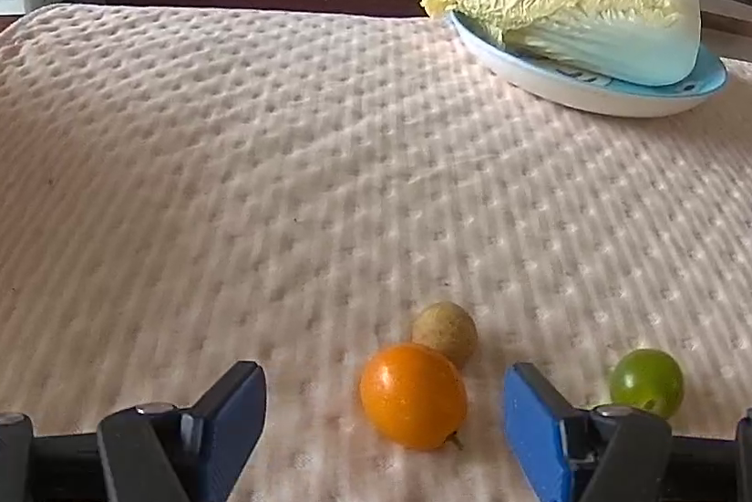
estimated depth of the green fruit at (x=648, y=381): 21 cm.
depth to the orange at (x=410, y=389): 20 cm.
width (the orange at (x=410, y=389)): 3 cm.
